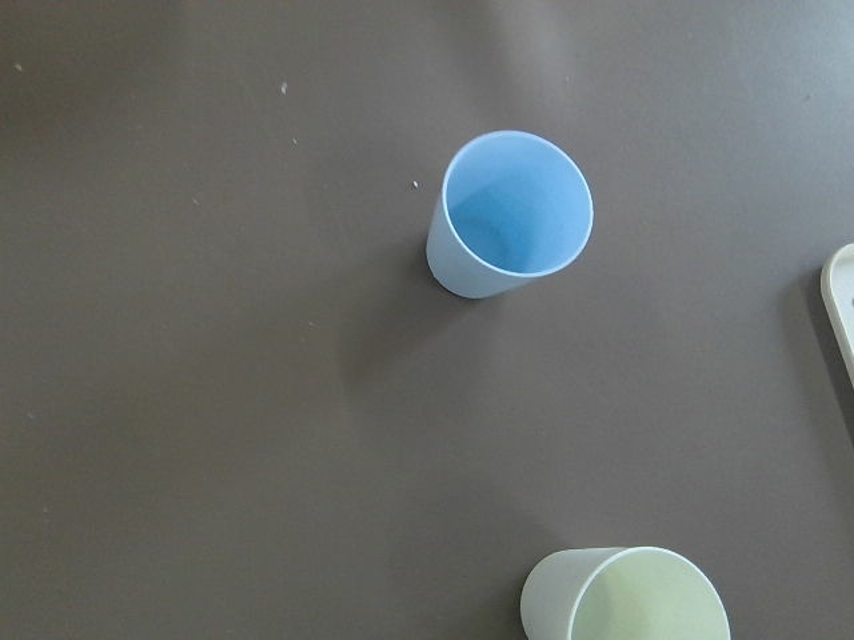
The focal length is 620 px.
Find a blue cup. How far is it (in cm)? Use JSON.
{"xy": [514, 207], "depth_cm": 35.8}
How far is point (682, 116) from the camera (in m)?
0.436
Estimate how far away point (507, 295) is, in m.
0.375
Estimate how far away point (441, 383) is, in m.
0.352
